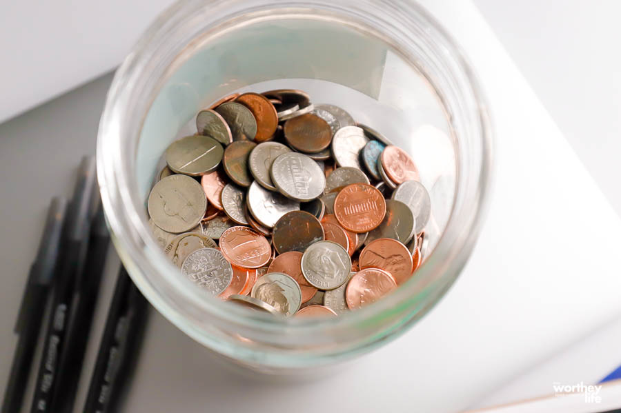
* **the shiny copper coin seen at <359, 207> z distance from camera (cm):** 31.0
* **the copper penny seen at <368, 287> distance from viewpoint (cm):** 29.4
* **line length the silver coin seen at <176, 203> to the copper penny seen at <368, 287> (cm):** 7.5
